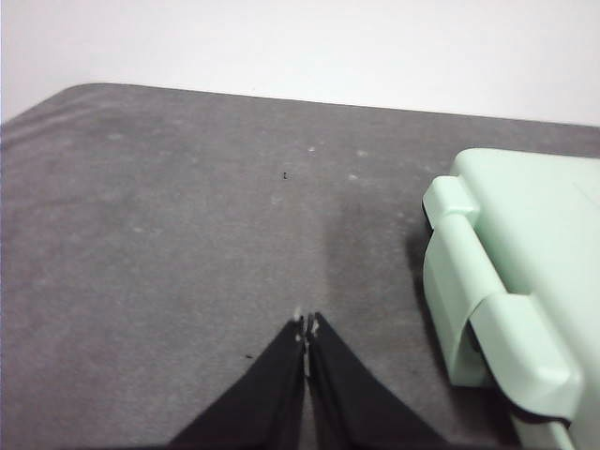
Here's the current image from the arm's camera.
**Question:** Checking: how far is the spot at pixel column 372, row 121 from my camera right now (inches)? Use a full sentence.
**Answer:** In this image, the depth of the spot at pixel column 372, row 121 is roughly 25.1 in.

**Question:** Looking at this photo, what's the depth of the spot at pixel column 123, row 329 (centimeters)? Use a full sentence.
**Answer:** The distance from the camera to the spot at pixel column 123, row 329 is 26.3 cm.

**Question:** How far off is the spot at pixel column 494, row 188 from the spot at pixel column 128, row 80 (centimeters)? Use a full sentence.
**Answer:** The distance from the spot at pixel column 128, row 80 to the spot at pixel column 494, row 188 is 59.8 cm.

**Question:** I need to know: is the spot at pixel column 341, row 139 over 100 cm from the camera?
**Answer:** no

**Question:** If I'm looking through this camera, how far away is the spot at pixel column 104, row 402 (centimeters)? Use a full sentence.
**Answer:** The spot at pixel column 104, row 402 lies at roughly 22.2 cm from the camera.

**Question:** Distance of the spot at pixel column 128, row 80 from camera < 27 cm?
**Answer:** no

